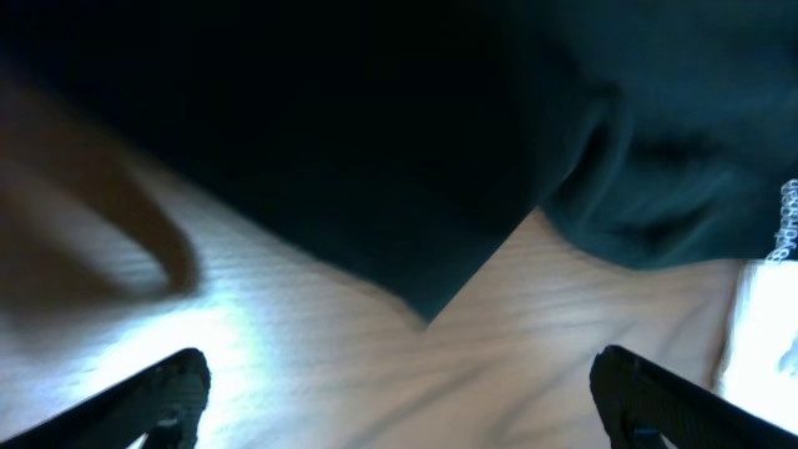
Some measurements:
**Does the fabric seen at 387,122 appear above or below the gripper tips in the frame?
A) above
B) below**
A

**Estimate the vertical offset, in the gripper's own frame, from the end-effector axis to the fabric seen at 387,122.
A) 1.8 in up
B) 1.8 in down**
A

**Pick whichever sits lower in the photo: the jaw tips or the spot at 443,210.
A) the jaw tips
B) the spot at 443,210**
A

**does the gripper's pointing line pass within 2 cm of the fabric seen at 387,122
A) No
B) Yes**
A

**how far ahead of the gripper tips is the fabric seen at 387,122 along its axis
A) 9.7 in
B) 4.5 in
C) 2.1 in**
C

